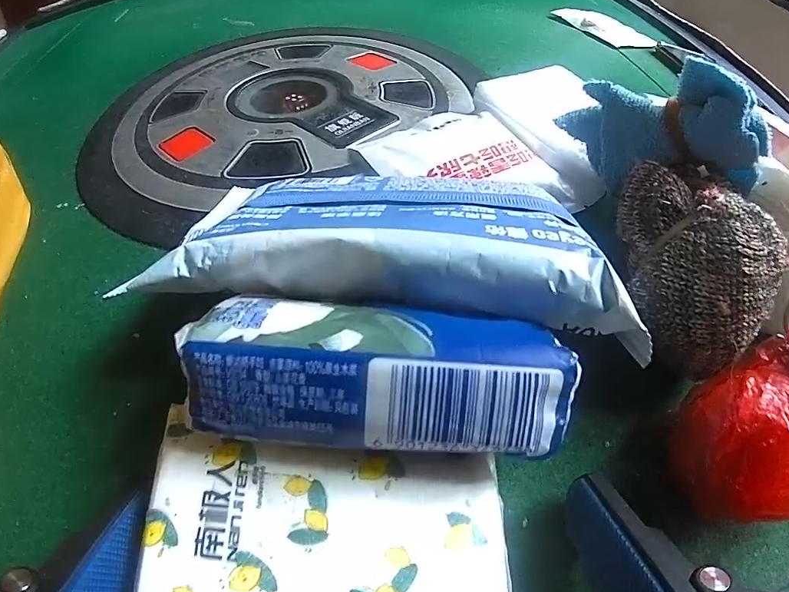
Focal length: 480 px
Going to the blue tissue pack at (383, 378) after the brown knitted ball, would the gripper head right or left?
1. left 2. right
1.
If the camera pans left, does the red plastic bag at (751, 444) leave the frame earlier or later than whatever is at the centre right now?
1. later 2. earlier
2.
Tap the brown knitted ball on its side nearest the grey-blue pack at (391, 248). Does it scoot right or left as the camera sees it?
1. right 2. left
1.
Would the centre of the photo get closer to the white paper at (602, 29) if the white paper at (602, 29) were nudged slightly leftward?
1. no 2. yes
2.
